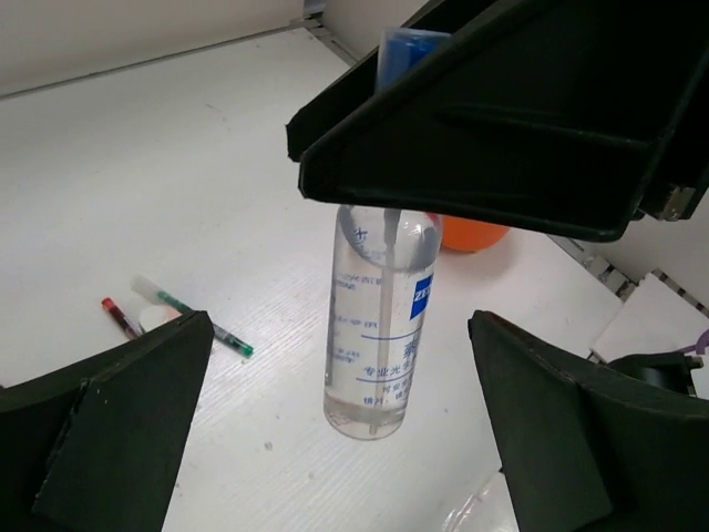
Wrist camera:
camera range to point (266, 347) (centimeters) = 43.5
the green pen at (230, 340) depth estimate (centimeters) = 42.3
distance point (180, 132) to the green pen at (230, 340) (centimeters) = 30.8
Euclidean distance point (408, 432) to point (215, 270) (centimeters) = 26.1
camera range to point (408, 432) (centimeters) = 42.1
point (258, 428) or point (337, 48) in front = point (258, 428)
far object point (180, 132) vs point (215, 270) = point (180, 132)
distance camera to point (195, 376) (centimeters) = 13.5
